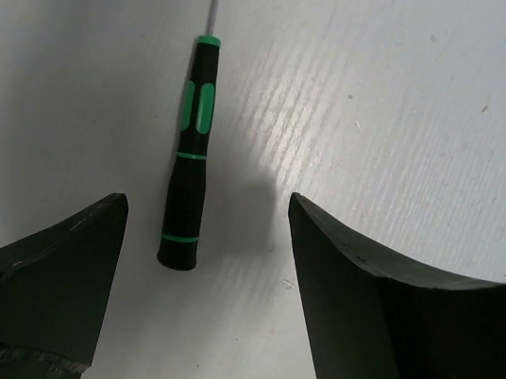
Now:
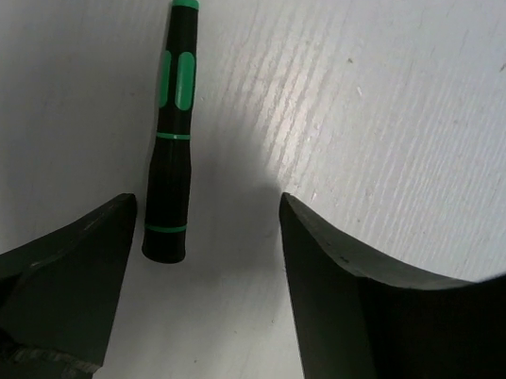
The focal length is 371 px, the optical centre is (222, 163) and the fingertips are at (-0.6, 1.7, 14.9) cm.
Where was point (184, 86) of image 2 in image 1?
[204, 112]
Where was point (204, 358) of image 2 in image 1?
[206, 364]
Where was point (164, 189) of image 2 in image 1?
[181, 202]
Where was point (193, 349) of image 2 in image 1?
[196, 354]
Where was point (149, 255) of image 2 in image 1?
[164, 262]
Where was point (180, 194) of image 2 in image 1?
[195, 208]
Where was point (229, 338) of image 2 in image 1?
[231, 346]
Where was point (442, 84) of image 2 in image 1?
[431, 121]
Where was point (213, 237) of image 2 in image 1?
[222, 248]
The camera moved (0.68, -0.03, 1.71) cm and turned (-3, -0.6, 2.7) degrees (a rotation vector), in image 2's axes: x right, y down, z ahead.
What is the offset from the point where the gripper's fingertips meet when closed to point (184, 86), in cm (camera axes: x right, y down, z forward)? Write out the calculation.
Same point in image 1: (204, 112)
Lens distortion: small
Corrected for the turn = (204, 112) rotated by (3, 0.6, -2.7) degrees = (205, 93)
Parallax in x = 205 - 184 = 21 px
Pixels from centre = 205 - 222 = -17 px
Depth = (focal length × move right - pixels from centre × move ahead) / parallax = (371 × 0.68 - (-17) × 1.71) / 21 = (252.28 - (-29.07)) / 21 = 281.35 / 21 = 13.4 cm
Right of the camera = (x - centre x) × depth / focal length = (184 - 222) × 13.4 / 371 = -1.4 cm
Down from the camera = (y - centre y) × depth / focal length = (86 - 163) × 13.4 / 371 = -2.8 cm
Offset = (right, down, depth) - fingertips = (-1.4, -2.8, 13.4) - (-0.6, 1.7, 14.9) = (-0.8, -4.5, -1.5) cm
Would closing now pinch that exact spot? no
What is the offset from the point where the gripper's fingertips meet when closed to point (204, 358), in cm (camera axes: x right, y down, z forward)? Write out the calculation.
Same point in image 1: (206, 364)
Lens distortion: small
Corrected for the turn = (206, 364) rotated by (3, 0.6, -2.7) degrees = (219, 340)
Parallax in y = 340 - 358 = -18 px
Pixels from centre = 340 - 163 = 177 px
Depth = (focal length × move down - pixels from centre × move ahead) / parallax = (371 × (-0.03) - 177 × 1.71) / (-18) = (-11.13 - 302.67) / (-18) = -313.8 / (-18) = 17.4 cm
Right of the camera ≈ -0.8 cm
Down from the camera ≈ 9.3 cm
Offset = (right, down, depth) - fingertips = (-0.8, 9.3, 17.4) - (-0.6, 1.7, 14.9) = (-0.2, 7.6, 2.5) cm
Would closing now pinch that exact spot? no
